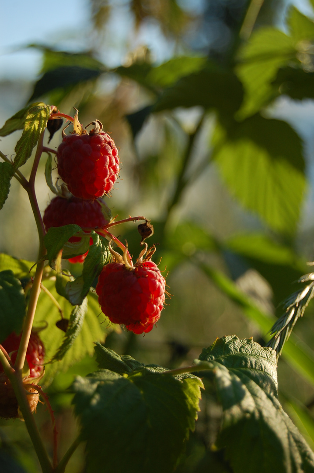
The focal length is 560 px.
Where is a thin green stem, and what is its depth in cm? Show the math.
Location: (183, 167)
Endpoints: (167, 219), (204, 113)
Size in the image = sqrt((204 - 167)^2 + (219 - 113)^2) = 112 px
True size ≈ 5.6 cm
Distance = focal length * true size / size in the image = 560 * 5.6 / 112 = 28.0 cm
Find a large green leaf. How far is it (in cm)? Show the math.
Location: (263, 168)
Endpoints: (231, 120), (294, 231)
Size in the image = sqrt((294 - 231)^2 + (231 - 120)^2) = 128 px
True size ≈ 6.9 cm
Distance = focal length * true size / size in the image = 560 * 6.9 / 128 = 30.2 cm
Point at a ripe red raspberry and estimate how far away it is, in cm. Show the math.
Location: (131, 294)
Endpoints: (114, 253), (148, 331)
Size in the image = sqrt((148 - 114)^2 + (331 - 253)^2) = 85 px
True size ≈ 2.2 cm
Distance = focal length * true size / size in the image = 560 * 2.2 / 85 = 14.5 cm
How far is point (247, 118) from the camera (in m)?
0.28
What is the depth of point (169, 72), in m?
0.28
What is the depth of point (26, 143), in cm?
14.1
